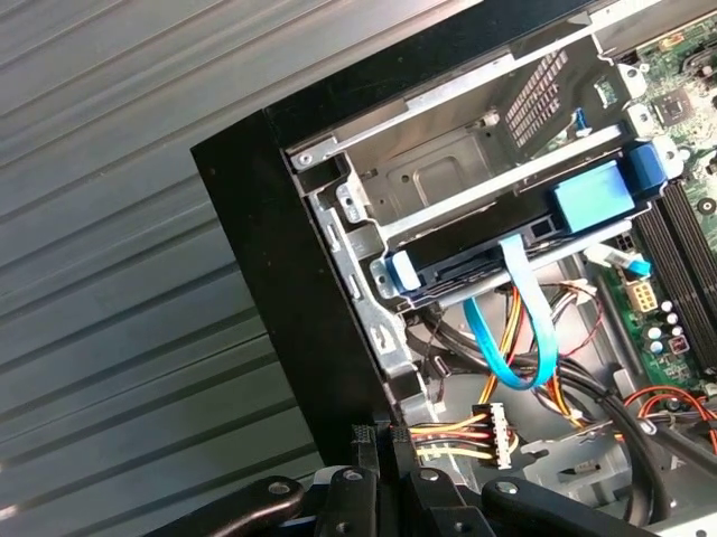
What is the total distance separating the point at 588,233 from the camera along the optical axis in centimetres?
18.9

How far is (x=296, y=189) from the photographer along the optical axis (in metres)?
0.175

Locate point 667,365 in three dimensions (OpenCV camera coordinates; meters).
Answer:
(0.217, 0.064, 0.309)

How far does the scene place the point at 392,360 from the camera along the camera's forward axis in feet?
0.586

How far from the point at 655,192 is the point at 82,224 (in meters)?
0.409

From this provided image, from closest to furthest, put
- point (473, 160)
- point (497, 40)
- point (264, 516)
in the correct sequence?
point (264, 516) → point (497, 40) → point (473, 160)

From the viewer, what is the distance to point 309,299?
0.577ft

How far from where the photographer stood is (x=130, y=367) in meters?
0.373

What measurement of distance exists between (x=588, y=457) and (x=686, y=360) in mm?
105

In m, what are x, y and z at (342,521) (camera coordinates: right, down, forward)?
(-0.003, 0.049, 0.088)

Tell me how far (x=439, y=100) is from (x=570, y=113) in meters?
0.087

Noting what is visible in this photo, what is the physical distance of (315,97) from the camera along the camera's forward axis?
17.3 centimetres

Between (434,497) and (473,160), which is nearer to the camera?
(434,497)

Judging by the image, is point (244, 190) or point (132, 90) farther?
point (132, 90)

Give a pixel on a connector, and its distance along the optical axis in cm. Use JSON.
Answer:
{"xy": [499, 433], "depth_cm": 16.3}

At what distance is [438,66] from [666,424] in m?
0.282

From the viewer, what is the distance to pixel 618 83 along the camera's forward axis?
17.8 centimetres

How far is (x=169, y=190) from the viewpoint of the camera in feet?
1.206

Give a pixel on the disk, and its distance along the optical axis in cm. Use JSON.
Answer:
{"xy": [522, 228], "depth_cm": 18.5}
